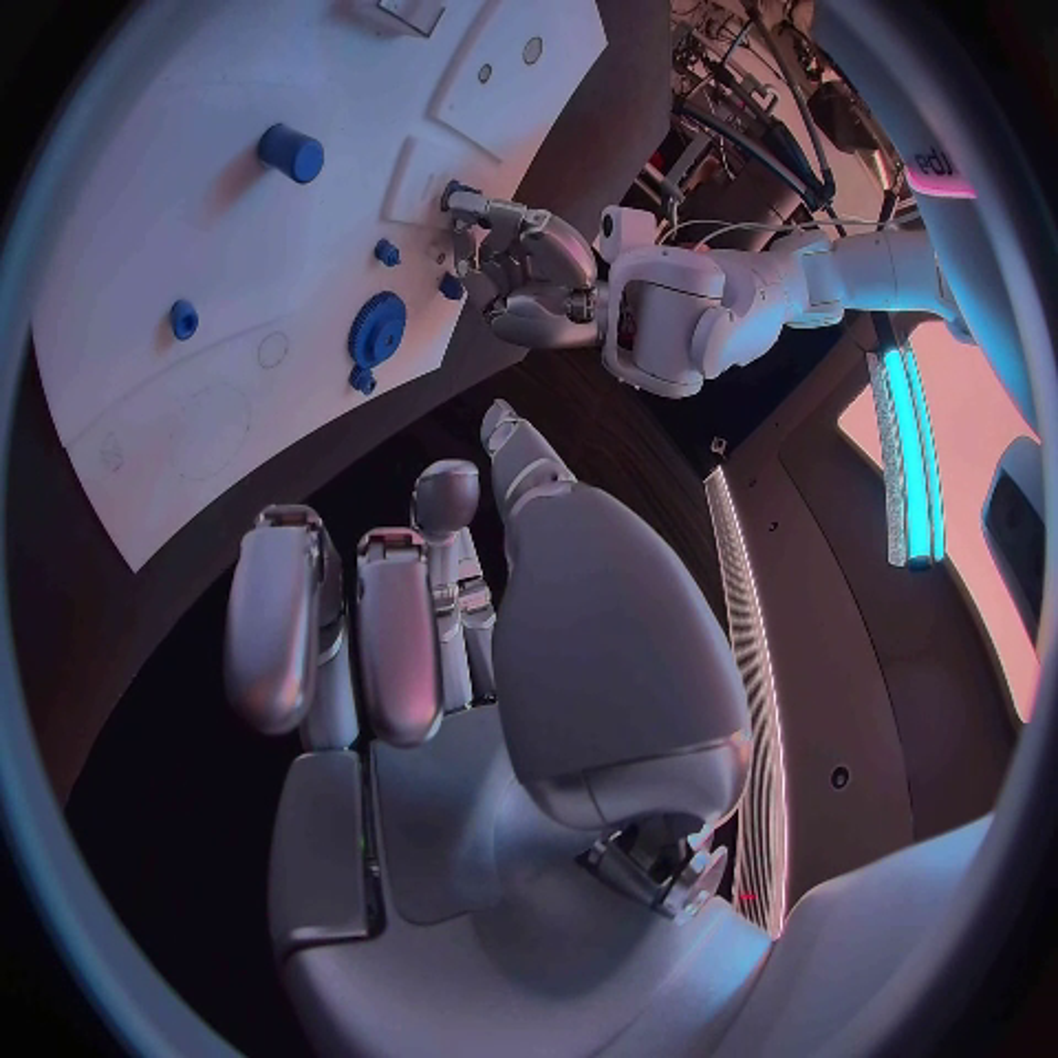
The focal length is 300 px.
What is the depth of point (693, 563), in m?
1.660
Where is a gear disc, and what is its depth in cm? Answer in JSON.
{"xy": [378, 336], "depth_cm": 21.3}
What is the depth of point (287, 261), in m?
0.113
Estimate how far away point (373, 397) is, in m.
0.304
